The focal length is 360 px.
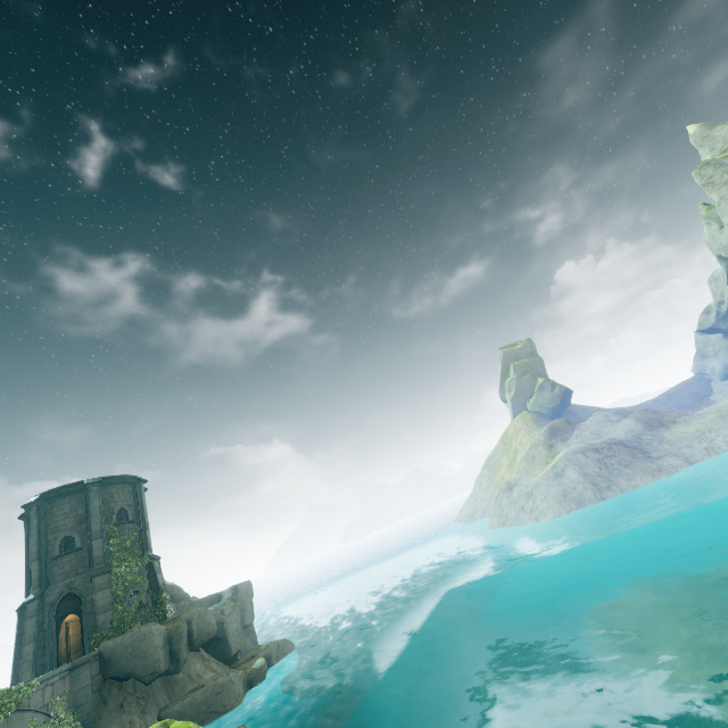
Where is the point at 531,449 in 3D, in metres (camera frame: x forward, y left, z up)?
(44.38, -20.45, -10.47)

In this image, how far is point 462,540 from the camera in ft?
181

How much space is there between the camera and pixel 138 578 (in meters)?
23.1

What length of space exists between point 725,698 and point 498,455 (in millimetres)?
47855

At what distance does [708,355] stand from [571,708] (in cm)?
5313

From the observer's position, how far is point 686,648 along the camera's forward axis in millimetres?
19016

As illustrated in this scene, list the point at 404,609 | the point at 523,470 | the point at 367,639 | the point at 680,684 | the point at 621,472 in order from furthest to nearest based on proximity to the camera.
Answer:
the point at 404,609 > the point at 367,639 > the point at 523,470 > the point at 621,472 > the point at 680,684

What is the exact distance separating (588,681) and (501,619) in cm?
702

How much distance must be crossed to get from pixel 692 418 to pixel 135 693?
50466 mm

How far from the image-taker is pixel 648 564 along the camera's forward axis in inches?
930

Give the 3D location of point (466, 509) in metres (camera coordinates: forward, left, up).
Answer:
(66.62, -18.84, -26.55)

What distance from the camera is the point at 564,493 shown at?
1332 inches

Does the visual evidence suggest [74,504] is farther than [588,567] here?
No

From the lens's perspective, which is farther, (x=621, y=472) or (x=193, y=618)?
(x=621, y=472)

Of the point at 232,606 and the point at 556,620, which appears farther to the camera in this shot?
the point at 232,606

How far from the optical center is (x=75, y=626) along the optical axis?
24.4 m

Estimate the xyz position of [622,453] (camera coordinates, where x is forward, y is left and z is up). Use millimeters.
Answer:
(34188, -24305, -8387)

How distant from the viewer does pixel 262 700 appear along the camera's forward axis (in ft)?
68.0

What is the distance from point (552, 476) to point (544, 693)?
60.7 ft

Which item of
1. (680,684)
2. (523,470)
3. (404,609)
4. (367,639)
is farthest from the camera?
(404,609)

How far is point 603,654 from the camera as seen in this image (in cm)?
2089

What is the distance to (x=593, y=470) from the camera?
33.7 meters

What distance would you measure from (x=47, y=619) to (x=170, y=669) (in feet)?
24.5
